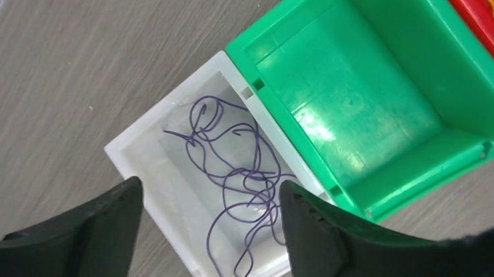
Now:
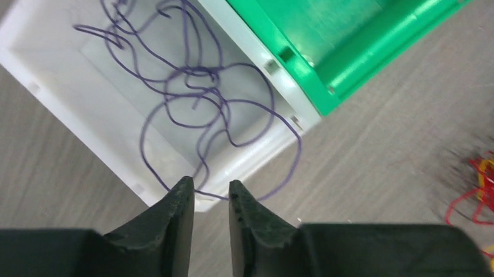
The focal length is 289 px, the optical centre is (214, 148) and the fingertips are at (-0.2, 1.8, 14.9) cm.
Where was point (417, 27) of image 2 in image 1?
[445, 173]
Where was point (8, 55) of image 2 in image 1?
[119, 155]
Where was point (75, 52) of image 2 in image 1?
[157, 143]
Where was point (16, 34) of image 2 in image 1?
[129, 141]
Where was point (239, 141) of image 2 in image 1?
[282, 240]
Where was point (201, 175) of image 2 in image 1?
[245, 265]
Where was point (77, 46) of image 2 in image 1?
[159, 139]
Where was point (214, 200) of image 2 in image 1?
out of view
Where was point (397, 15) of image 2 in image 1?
[428, 160]
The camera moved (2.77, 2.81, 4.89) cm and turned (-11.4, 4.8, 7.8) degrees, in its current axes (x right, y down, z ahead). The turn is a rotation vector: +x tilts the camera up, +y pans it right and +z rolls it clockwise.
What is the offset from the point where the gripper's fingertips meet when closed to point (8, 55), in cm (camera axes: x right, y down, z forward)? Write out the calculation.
In image 1: (119, 155)
Lens distortion: small
Corrected for the turn = (119, 155) rotated by (11.4, -4.8, -7.8) degrees = (88, 112)
Shift in x = 88 - 8 = 80 px
Pixels from centre = 88 - 214 = -126 px
Depth = (focal length * move right - pixels from centre * move ahead) / shift = (289 * 2.77 - (-126) * 4.89) / 80 = (800.53 - (-616.14)) / 80 = 1416.67 / 80 = 17.7 cm
Right of the camera: about -12.8 cm
Down from the camera: about -5.8 cm
From the fingertips = (right, down, depth) - fingertips = (-12.8, -5.8, 17.7) - (-0.2, 1.8, 14.9) = (-12.6, -7.6, 2.8) cm
Between the fingers? no
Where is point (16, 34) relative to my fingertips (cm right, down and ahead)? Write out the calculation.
In image 1: (129, 141)
Lens distortion: small
Corrected for the turn = (129, 141) rotated by (11.4, -4.8, -7.8) degrees = (96, 96)
Shift in x = 96 - 16 = 80 px
Pixels from centre = 96 - 214 = -118 px
Depth = (focal length * move right - pixels from centre * move ahead) / shift = (289 * 2.77 - (-118) * 4.89) / 80 = (800.53 - (-577.02)) / 80 = 1377.55 / 80 = 17.2 cm
Right of the camera: about -12.0 cm
Down from the camera: about -6.9 cm
From the fingertips = (right, down, depth) - fingertips = (-12.0, -6.9, 17.2) - (-0.2, 1.8, 14.9) = (-11.8, -8.7, 2.3) cm
Between the fingers? no
